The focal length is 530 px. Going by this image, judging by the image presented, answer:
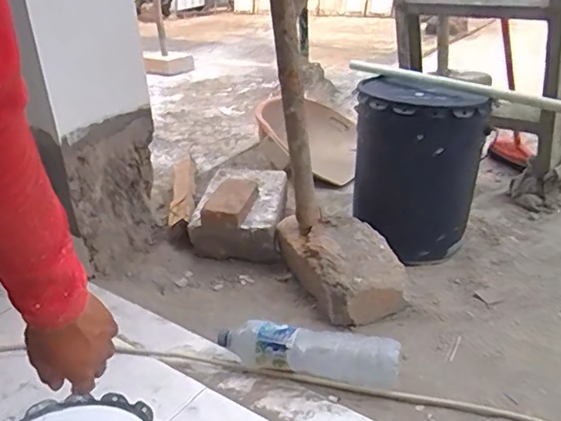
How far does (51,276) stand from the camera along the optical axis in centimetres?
45.4

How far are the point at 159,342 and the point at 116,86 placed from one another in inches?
21.70

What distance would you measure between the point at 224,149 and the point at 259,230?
30.63 inches

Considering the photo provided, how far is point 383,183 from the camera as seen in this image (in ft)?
4.017

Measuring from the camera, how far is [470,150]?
3.614ft

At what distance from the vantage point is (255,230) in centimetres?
121.4

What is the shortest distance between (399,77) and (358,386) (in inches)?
27.97

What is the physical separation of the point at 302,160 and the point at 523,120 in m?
0.658

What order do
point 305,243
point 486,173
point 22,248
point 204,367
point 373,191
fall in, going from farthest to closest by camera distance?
point 486,173 → point 373,191 → point 305,243 → point 204,367 → point 22,248

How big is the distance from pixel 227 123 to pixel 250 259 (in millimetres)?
1123

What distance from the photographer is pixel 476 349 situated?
38.24 inches

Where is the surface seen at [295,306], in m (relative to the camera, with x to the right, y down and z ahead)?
(0.032, 0.203, 1.125)

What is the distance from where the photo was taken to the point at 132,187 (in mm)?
1260

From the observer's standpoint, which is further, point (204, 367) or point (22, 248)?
point (204, 367)

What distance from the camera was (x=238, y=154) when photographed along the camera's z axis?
1921 mm

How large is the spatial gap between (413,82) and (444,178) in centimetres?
24.7

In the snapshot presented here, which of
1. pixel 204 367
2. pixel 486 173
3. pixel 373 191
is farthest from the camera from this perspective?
pixel 486 173

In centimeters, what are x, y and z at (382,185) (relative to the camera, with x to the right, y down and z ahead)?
(23.6, -5.8, 123.1)

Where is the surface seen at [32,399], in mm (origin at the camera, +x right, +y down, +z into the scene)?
(-413, 315, 890)

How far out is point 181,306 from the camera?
1.134 m

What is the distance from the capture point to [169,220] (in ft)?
4.367

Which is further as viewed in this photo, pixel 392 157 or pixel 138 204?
pixel 138 204

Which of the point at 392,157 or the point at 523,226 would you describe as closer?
the point at 392,157
